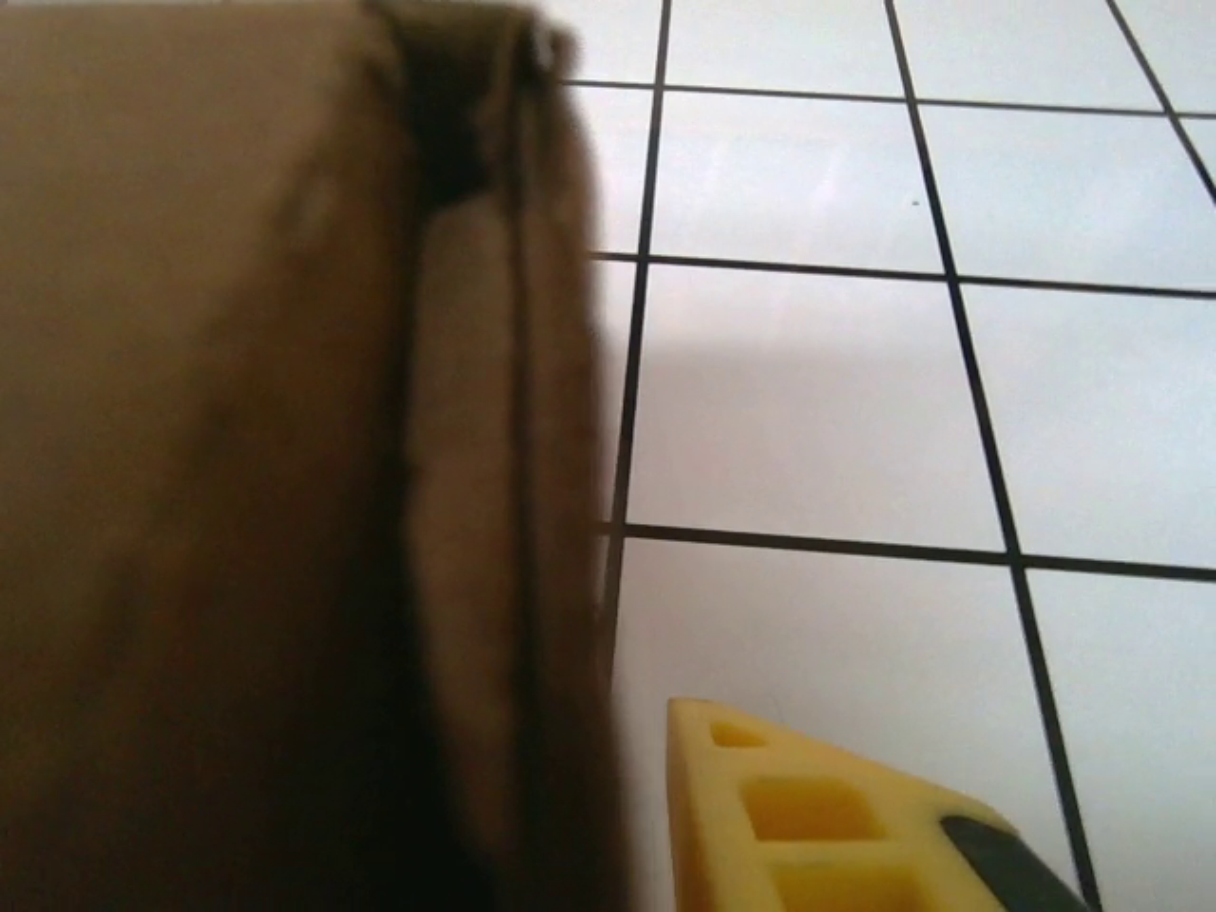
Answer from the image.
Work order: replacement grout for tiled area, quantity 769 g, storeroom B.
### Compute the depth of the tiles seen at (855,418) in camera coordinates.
~21.0 centimetres

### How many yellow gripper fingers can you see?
I can see one yellow gripper finger.

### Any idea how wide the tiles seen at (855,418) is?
~9.5 centimetres

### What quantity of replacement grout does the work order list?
The work order lists 769 g of replacement grout.

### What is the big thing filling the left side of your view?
It looks like a brown cardboard box, seen up close and blurry.

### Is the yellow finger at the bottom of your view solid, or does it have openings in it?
It has openings

